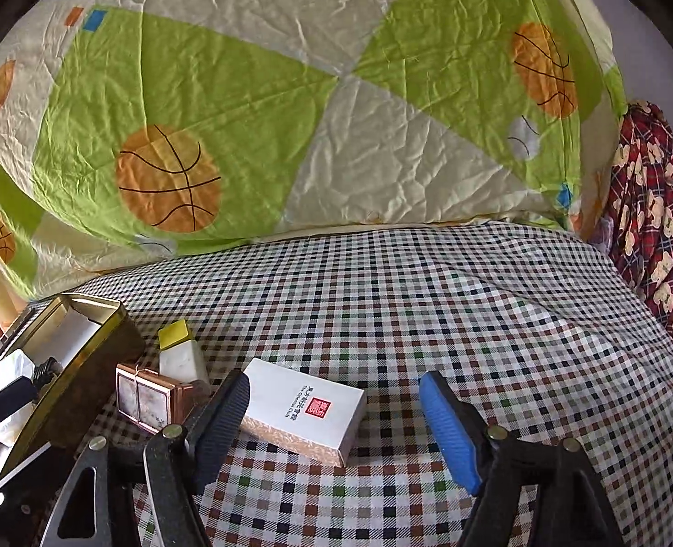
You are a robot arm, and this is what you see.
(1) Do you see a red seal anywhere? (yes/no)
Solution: Yes.
